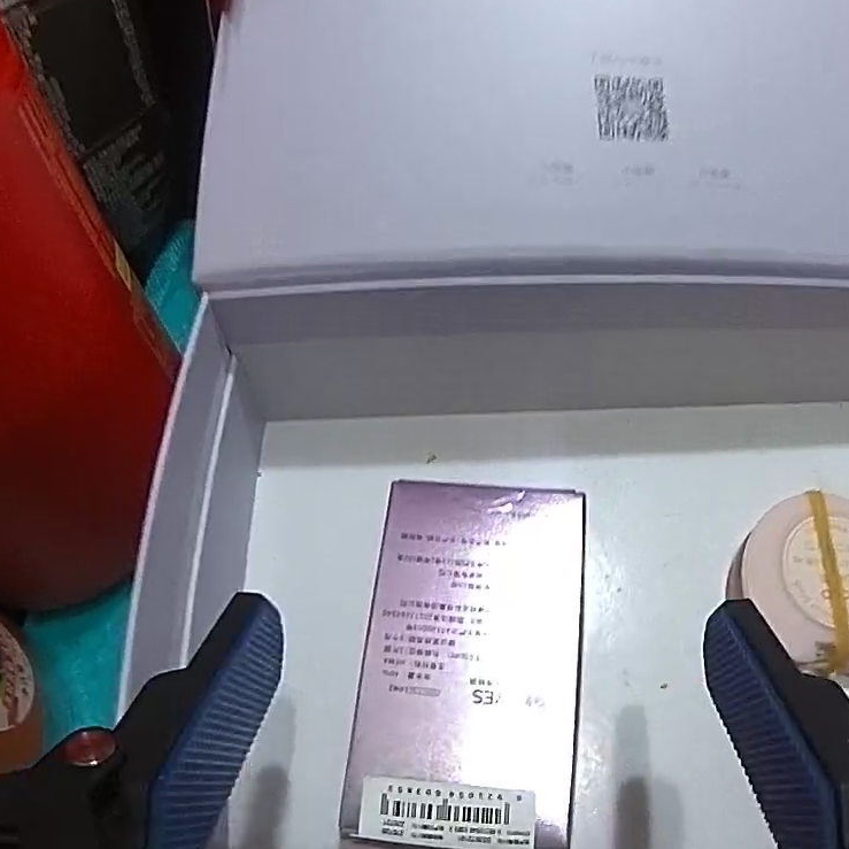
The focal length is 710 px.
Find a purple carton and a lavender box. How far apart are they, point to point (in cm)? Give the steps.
Purple carton: pixel (468, 662), depth ≈ 15.2 cm
Lavender box: pixel (178, 512), depth ≈ 14.1 cm
Gap in the image plane ≈ 7.1 cm
Depth gap = 15.2 - 14.1 = 1.1 cm
Distance = √(gap in the image plane² + depth gap²) = √(7.1² + 1.1²) = 7.2 cm
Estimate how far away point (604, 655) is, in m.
0.169
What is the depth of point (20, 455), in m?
0.131
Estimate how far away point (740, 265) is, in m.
0.167
